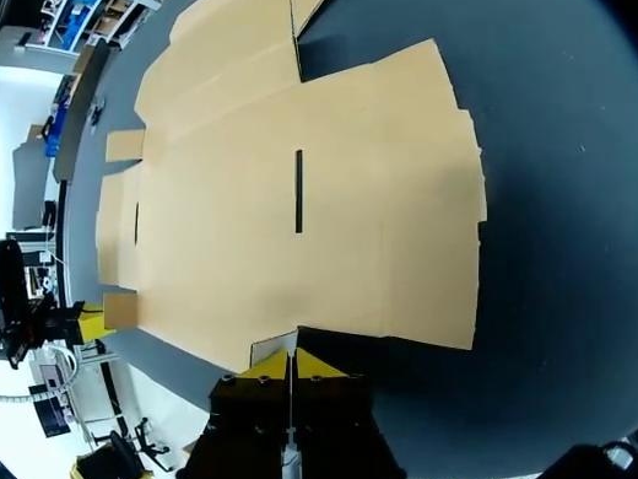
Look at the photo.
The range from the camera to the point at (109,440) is 1.361 meters.
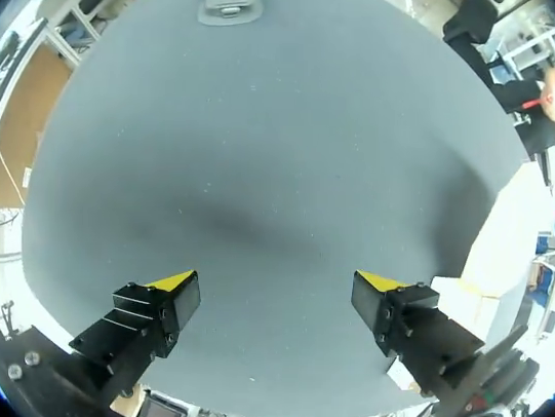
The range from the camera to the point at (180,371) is 0.166 meters.
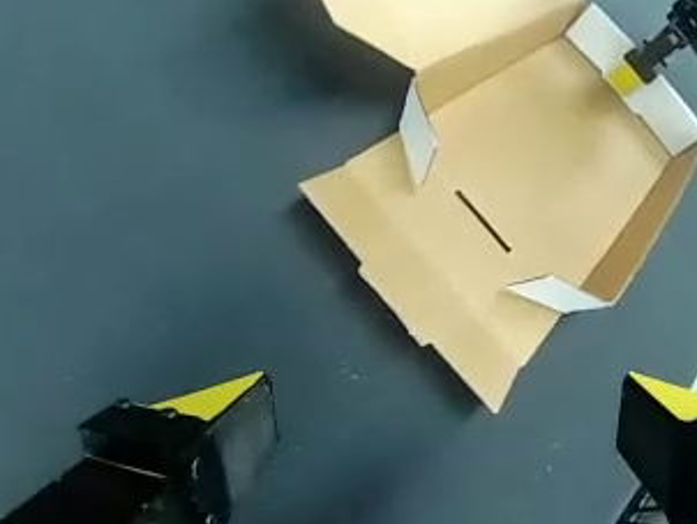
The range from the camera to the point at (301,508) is 0.200 meters.
